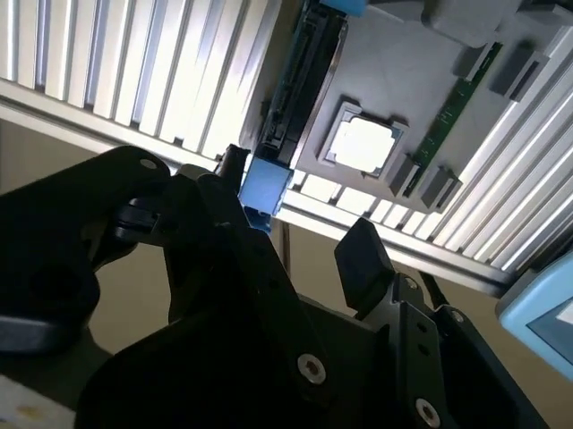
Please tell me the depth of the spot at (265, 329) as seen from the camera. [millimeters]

From the lens, the spot at (265, 329) is about 69 mm away.

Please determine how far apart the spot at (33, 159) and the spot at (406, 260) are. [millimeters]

The estimated distance from the spot at (406, 260) to the spot at (33, 159) is 1365 mm.

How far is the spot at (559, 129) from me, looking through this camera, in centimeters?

The depth of the spot at (559, 129) is 31.0 cm.

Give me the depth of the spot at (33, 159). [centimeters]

From where the picture was taken, the spot at (33, 159) is about 125.3 cm away.

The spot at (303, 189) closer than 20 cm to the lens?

no

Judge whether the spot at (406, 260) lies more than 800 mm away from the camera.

no

